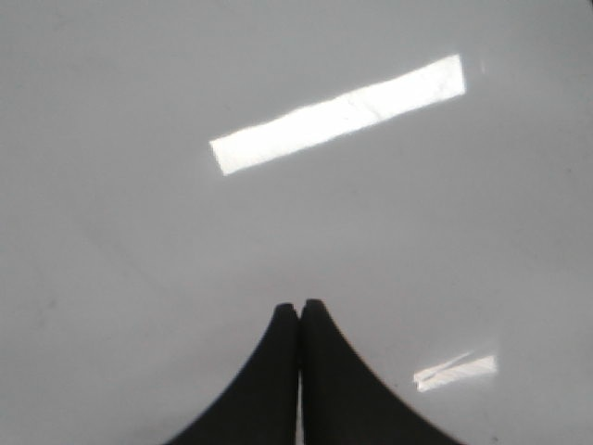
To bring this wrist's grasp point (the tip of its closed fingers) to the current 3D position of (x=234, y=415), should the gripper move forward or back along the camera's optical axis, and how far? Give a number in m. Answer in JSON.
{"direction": "back", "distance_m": 0.050}

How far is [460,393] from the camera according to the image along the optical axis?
16.6cm

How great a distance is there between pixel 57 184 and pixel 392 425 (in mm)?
203

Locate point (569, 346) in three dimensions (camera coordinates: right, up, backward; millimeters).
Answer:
(96, -48, -164)

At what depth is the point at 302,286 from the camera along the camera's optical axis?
0.186 m

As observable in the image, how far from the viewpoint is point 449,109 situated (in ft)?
0.640

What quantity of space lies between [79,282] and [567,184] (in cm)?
20.8

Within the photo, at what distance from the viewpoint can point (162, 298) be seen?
195 mm

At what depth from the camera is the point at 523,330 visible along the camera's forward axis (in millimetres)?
168

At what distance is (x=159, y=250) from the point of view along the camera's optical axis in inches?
7.88

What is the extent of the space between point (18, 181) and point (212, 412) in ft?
0.652

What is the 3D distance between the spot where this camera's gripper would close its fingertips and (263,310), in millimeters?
72

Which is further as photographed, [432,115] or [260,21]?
[260,21]

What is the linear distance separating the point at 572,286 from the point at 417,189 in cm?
6.6

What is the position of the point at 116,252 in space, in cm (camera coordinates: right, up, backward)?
(-8.2, -1.8, -20.3)

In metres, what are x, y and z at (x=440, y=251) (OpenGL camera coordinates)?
(0.056, -0.015, -0.180)

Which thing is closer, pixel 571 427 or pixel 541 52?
pixel 571 427

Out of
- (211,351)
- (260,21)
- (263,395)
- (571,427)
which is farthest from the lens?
(260,21)

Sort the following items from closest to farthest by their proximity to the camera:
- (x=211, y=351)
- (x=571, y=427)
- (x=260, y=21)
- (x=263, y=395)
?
1. (x=263, y=395)
2. (x=571, y=427)
3. (x=211, y=351)
4. (x=260, y=21)

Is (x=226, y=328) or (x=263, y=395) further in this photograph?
(x=226, y=328)

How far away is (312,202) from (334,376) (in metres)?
0.121

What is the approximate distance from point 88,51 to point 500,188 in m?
0.207

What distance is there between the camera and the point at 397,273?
181 millimetres

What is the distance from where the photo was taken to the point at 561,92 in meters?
0.188

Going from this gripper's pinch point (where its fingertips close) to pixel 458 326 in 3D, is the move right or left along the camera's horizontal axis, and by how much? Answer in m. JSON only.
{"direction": "right", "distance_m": 0.059}

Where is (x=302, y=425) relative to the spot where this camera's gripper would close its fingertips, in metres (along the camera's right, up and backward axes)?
(0.000, -0.018, 0.010)

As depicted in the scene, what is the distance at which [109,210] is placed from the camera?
209 mm
